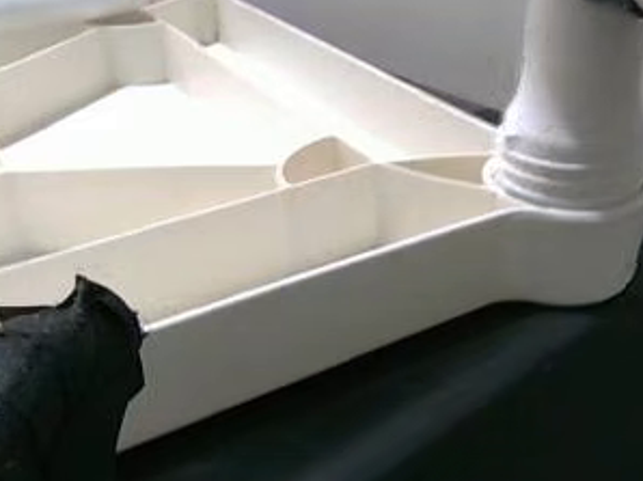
<question>which is deeper the point at (x=324, y=400) or the point at (x=171, y=98)
Use a full sentence.</question>
<answer>Of the point at (x=324, y=400) and the point at (x=171, y=98), the one with the larger depth is the point at (x=171, y=98).</answer>
<question>What distance separates the point at (x=411, y=434) from the camera (cm)? Use a full sentence.</question>
<answer>The camera's distance to the point at (x=411, y=434) comes out to 26.0 centimetres.</answer>
<question>I'd like to know which is nearer the camera: the point at (x=534, y=149) or the point at (x=296, y=436). Use a full sentence.</question>
<answer>Between the point at (x=534, y=149) and the point at (x=296, y=436), the one that comes first in depth is the point at (x=296, y=436).</answer>
<question>What's the depth to the point at (x=458, y=441) (cm)? Use a full sentence.</question>
<answer>The point at (x=458, y=441) appears at a camera distance of 26.7 centimetres.</answer>
